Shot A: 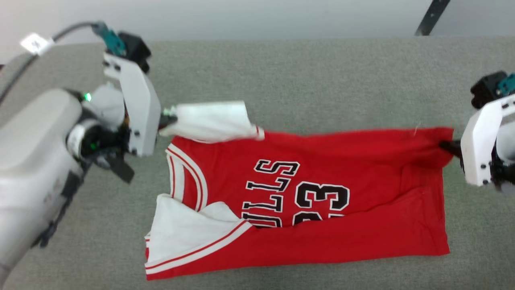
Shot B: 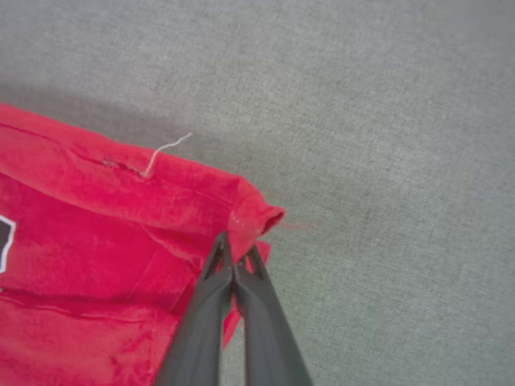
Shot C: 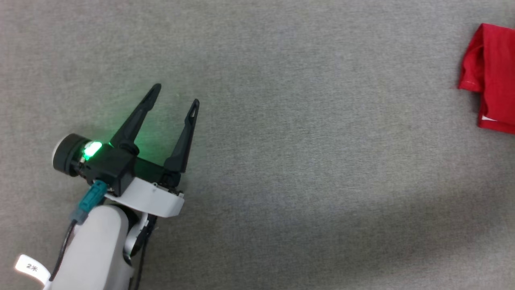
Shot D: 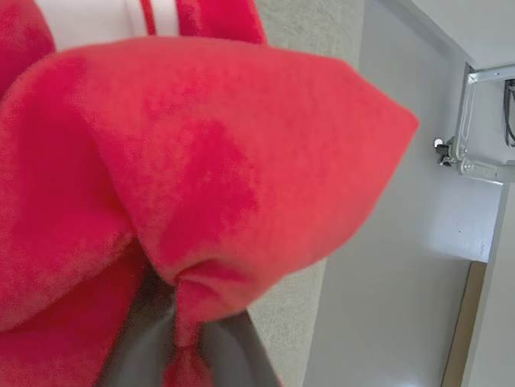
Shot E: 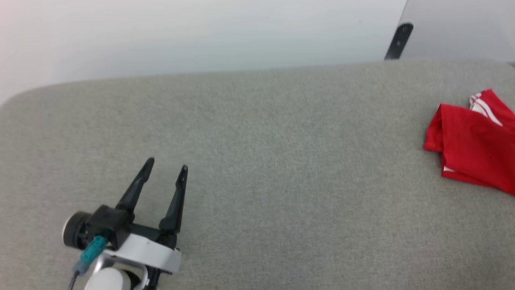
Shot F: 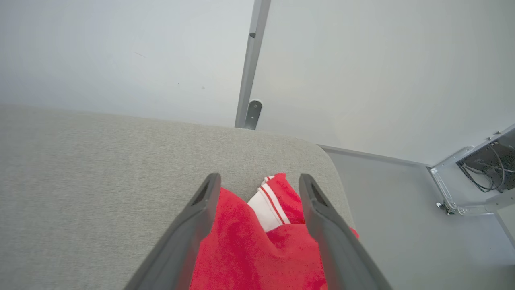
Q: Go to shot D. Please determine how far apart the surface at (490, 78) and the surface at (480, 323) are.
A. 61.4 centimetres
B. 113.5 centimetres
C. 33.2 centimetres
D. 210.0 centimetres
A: A. 61.4 centimetres
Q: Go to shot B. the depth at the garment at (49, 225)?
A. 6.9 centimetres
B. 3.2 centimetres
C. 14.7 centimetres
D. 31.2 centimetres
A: C. 14.7 centimetres
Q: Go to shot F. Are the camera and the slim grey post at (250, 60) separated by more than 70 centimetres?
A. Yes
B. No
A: B. No
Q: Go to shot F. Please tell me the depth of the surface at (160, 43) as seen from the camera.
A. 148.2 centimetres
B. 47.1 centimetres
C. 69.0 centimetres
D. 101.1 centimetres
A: B. 47.1 centimetres
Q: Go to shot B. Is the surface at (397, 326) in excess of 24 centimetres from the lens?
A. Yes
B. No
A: B. No
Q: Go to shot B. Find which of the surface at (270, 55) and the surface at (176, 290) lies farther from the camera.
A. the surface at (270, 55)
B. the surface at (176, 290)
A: A. the surface at (270, 55)
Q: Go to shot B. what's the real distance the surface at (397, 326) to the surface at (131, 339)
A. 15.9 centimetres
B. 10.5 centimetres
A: A. 15.9 centimetres
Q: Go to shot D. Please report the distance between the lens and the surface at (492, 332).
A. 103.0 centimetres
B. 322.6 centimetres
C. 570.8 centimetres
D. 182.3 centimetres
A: A. 103.0 centimetres
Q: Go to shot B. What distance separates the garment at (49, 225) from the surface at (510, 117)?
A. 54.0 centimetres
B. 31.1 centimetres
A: B. 31.1 centimetres
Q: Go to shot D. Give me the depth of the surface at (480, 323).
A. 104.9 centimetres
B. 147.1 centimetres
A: A. 104.9 centimetres
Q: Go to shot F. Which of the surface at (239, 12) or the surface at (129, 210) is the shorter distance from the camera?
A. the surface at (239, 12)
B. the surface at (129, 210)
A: B. the surface at (129, 210)
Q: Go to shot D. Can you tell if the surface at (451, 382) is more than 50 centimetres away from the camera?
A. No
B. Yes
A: B. Yes
